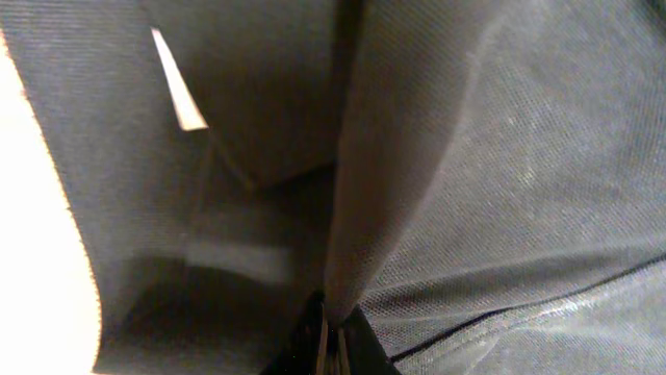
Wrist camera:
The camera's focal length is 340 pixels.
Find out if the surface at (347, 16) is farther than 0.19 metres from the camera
no

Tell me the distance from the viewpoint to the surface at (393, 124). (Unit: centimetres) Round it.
10 centimetres

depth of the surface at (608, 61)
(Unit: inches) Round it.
4 inches

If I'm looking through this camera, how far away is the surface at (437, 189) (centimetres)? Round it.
10 centimetres

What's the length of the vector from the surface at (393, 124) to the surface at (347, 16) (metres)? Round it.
0.03 metres

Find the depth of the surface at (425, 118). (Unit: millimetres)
95 millimetres

